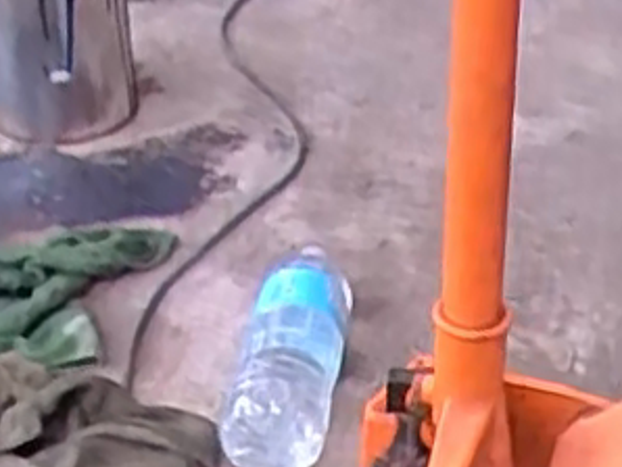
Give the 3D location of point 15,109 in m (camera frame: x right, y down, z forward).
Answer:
(-0.318, -0.134, 1.398)

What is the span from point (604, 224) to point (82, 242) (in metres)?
0.513

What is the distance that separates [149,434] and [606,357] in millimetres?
417

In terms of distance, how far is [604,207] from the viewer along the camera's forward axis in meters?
1.306

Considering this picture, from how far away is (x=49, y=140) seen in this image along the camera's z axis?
4.541ft

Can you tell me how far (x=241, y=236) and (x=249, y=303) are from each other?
130mm

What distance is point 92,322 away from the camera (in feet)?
3.653

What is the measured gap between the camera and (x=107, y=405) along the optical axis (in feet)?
3.166

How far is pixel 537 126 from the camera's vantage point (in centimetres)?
145.9

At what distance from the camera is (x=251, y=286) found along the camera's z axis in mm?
1165

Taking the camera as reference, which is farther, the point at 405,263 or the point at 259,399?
the point at 405,263

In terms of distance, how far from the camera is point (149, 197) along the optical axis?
1344 mm

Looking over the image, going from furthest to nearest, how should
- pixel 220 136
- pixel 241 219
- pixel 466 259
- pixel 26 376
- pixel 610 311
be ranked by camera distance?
pixel 220 136 > pixel 241 219 > pixel 610 311 > pixel 26 376 > pixel 466 259

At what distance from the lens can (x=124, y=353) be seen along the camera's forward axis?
1.094 m

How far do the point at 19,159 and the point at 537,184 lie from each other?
55.5 centimetres

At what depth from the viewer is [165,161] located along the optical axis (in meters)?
1.379

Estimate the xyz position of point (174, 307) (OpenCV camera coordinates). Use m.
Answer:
(-0.123, 0.067, 1.166)

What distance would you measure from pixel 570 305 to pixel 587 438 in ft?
1.340

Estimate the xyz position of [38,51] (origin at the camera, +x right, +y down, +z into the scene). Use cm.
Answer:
(-28.0, -18.8, 132.9)

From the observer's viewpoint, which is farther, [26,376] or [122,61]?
[122,61]

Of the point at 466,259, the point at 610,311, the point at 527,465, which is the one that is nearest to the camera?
the point at 466,259

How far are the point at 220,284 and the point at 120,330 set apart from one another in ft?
0.361
